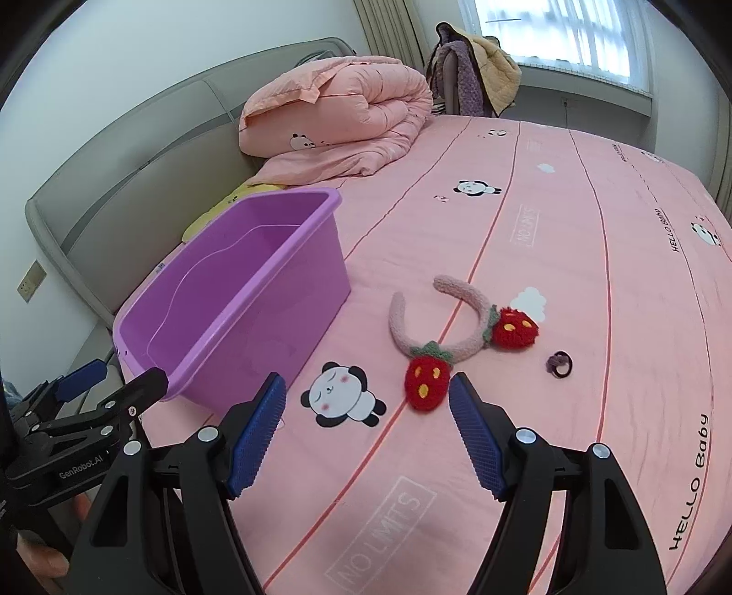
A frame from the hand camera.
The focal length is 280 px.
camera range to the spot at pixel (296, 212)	44.7 cm
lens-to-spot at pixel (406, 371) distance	36.6 cm
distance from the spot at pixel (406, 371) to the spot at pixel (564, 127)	284.9 cm
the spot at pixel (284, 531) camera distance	25.1 cm
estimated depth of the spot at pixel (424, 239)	54.6 cm
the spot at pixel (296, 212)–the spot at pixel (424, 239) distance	25.6 cm
